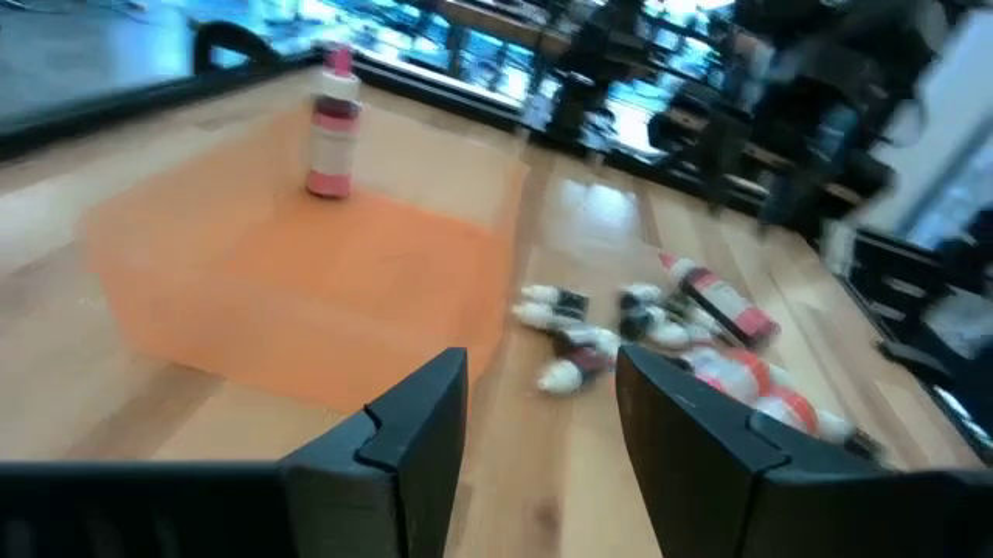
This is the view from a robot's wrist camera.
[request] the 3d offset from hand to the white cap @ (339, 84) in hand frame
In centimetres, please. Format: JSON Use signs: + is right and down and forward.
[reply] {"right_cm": -12.8, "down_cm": -6.8, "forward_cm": 29.4}
